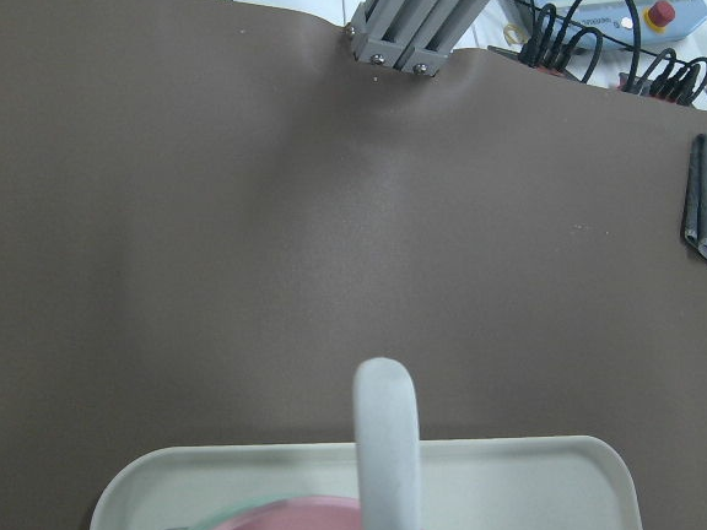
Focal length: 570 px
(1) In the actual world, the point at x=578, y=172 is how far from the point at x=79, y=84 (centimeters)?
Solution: 35.3
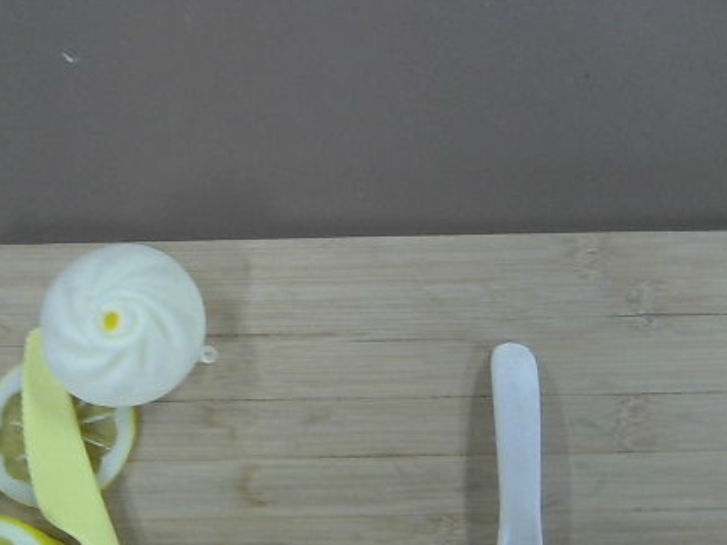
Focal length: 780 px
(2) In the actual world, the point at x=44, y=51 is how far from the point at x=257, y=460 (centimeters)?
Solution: 19.3
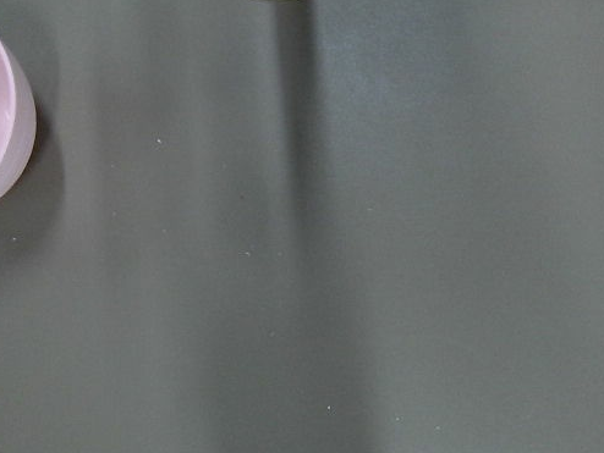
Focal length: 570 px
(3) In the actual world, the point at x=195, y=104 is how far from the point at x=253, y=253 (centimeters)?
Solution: 10.2
